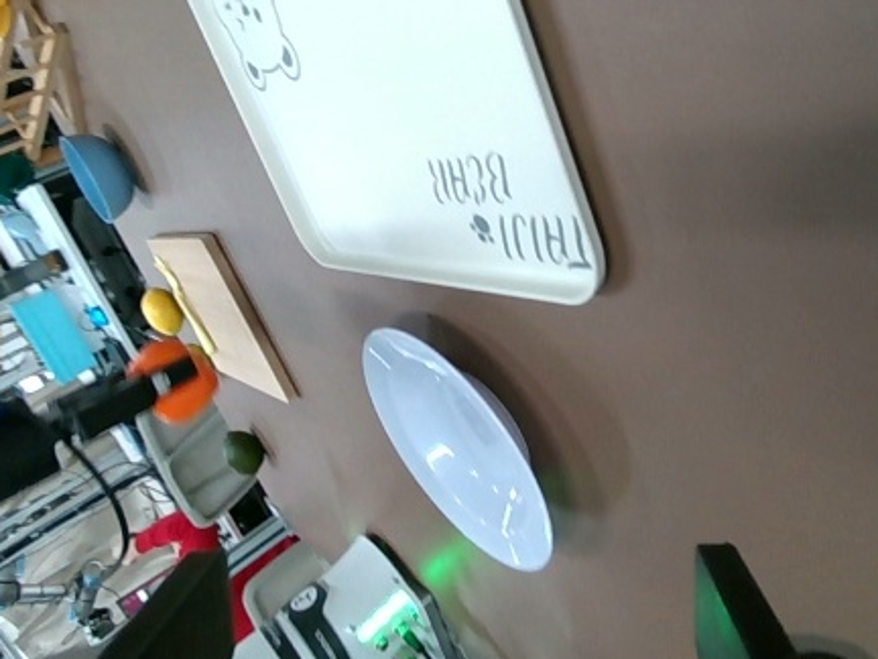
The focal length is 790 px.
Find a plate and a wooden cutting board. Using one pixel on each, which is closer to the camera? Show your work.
Plate: pixel (456, 438), depth ≈ 65.2 cm
Wooden cutting board: pixel (194, 265), depth ≈ 105.0 cm
Compare the depths: 65.2 < 105.0
Answer: plate
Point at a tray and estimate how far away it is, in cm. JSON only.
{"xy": [356, 7], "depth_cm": 46.4}
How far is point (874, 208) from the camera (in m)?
0.278
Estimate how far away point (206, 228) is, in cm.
96.6
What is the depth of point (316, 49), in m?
0.526
